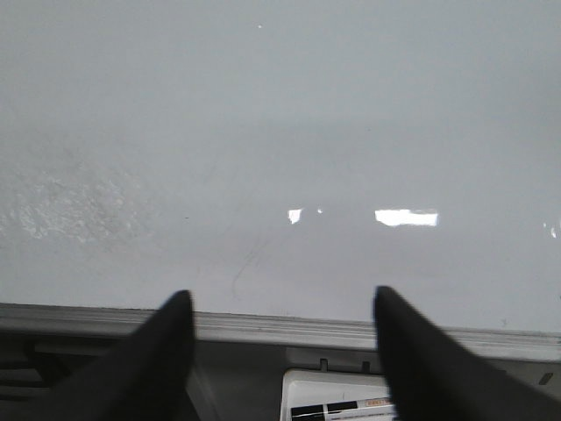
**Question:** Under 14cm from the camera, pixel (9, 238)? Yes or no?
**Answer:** no

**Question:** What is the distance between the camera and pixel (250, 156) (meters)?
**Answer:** 0.300

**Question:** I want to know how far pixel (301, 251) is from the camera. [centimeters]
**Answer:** 29.9

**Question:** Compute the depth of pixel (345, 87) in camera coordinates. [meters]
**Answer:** 0.289

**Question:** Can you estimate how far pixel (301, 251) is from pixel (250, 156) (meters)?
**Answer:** 0.075

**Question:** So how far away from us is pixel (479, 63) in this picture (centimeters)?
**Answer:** 27.6

